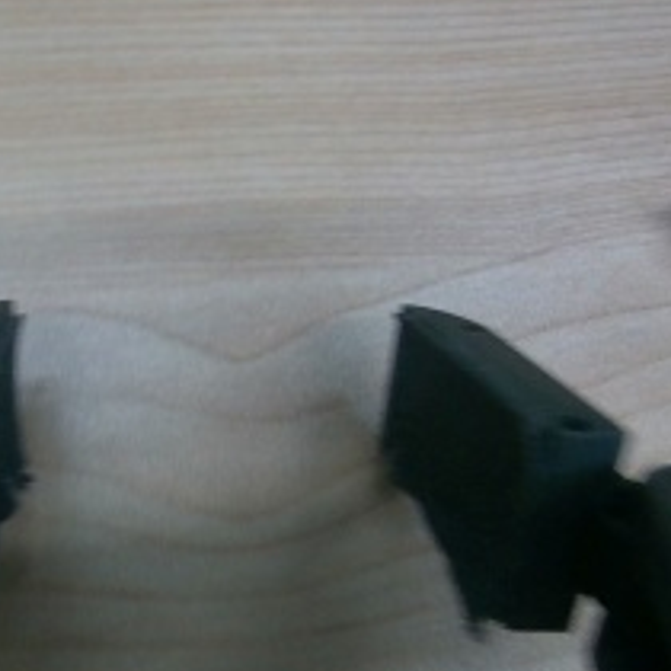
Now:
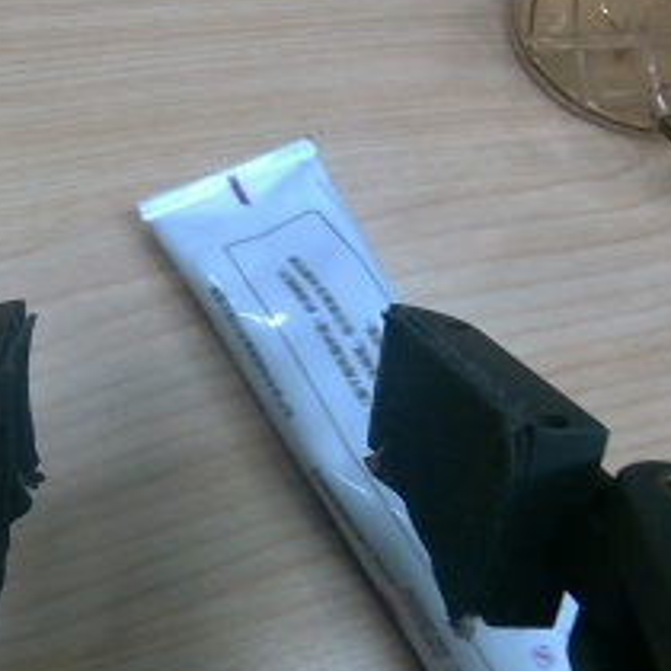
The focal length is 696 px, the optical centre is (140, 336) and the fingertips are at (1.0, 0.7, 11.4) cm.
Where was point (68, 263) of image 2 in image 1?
[596, 273]
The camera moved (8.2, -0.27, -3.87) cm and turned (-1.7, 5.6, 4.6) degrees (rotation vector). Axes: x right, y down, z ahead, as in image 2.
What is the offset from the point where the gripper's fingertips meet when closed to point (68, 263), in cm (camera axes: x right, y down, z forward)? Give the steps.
Same point in image 1: (596, 273)
Lens distortion: small
Without the rotation = (596, 273) rotated by (1.7, -5.6, -4.6) degrees = (499, 224)
Disparity in x = 499 - 68 = 431 px
Pixels from centre = 499 - 140 = 359 px
Depth = (focal length × move right - pixels from centre × move ahead) / disparity = (696 × 8.2 - 359 × (-3.87)) / 431 = (5707.2 - (-1389.33)) / 431 = 7096.53 / 431 = 16.5 cm
Right of the camera = (x - centre x) × depth / focal length = (68 - 140) × 16.5 / 696 = -1.7 cm
Down from the camera = (y - centre y) × depth / focal length = (263 - 336) × 16.5 / 696 = -1.7 cm
From the fingertips = (right, down, depth) - fingertips = (-1.7, -1.7, 16.5) - (1.0, 0.7, 11.4) = (-2.7, -2.4, 5.1) cm
Would closing now pinch that exact spot? no
